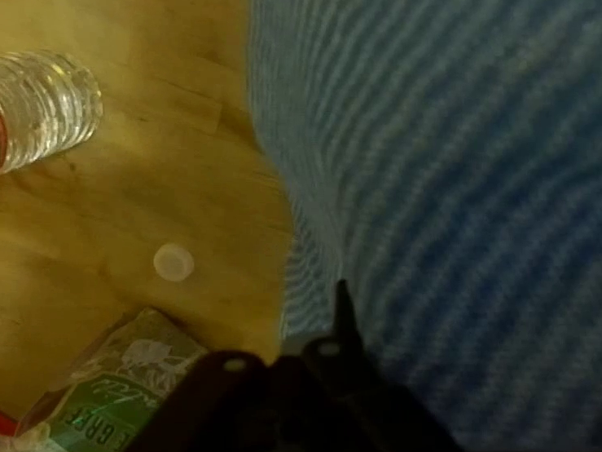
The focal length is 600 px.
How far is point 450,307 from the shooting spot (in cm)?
11.5

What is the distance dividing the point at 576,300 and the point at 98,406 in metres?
0.32

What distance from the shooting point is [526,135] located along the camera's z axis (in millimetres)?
108

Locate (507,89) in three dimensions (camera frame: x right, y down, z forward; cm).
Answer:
(3.8, -2.5, 10.9)

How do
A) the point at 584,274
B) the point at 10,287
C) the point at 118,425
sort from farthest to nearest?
the point at 10,287 → the point at 118,425 → the point at 584,274

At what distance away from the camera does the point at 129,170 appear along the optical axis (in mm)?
425

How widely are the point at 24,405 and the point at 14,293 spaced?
11.7 centimetres

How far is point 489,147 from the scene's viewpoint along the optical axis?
0.11 meters

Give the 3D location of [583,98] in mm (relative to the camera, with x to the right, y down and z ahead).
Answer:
(50, -23, 103)

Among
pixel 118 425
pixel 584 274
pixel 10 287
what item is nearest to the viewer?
pixel 584 274

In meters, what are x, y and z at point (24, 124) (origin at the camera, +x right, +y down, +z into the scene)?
(-0.146, -0.054, 0.334)

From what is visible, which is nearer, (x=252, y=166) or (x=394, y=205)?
(x=394, y=205)

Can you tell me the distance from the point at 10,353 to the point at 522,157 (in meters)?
0.52

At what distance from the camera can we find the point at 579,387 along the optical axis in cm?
10.9

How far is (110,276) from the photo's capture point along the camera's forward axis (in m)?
0.47

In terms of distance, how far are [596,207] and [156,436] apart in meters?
0.09

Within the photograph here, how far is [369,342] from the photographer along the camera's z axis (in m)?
0.12

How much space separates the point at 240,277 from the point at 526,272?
338mm

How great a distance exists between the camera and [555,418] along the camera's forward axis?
0.364 ft

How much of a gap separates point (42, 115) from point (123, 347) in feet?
0.52

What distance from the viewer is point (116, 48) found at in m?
0.39

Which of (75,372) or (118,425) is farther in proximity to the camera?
(75,372)

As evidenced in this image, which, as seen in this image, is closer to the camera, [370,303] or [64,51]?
[370,303]
